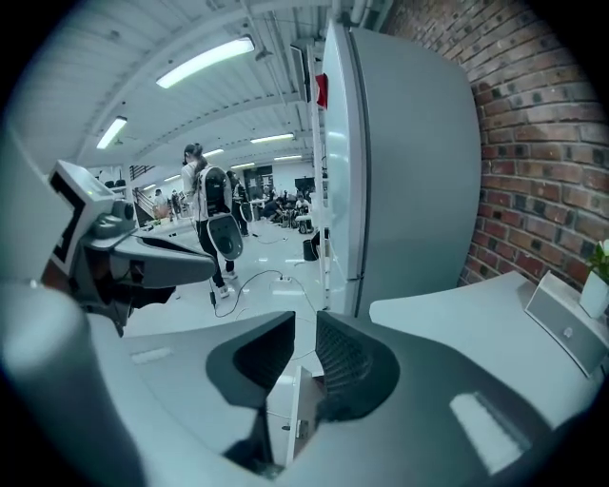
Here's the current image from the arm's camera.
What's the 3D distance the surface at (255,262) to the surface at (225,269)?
0.43 meters.
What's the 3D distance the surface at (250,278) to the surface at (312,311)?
0.92 meters.
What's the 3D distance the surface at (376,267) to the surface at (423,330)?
0.25 meters.
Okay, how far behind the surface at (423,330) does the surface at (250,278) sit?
1.49 meters.
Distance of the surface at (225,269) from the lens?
1.81 meters.
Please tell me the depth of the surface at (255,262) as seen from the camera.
2.04 meters.
